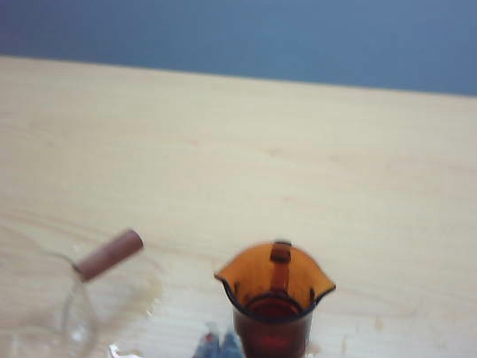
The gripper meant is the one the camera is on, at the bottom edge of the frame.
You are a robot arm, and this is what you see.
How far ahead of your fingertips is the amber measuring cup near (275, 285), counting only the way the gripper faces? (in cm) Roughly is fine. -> Something like 14cm.
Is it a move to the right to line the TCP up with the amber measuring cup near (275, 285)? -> yes
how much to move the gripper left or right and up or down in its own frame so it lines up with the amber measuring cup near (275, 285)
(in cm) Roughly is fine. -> Move 2cm right and 13cm down.
